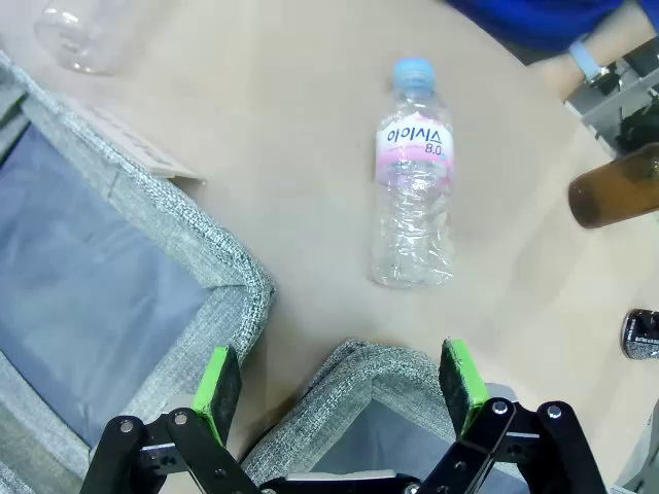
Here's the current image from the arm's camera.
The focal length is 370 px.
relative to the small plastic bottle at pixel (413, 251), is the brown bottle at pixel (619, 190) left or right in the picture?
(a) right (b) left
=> a
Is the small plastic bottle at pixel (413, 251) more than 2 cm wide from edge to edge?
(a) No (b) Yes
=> b
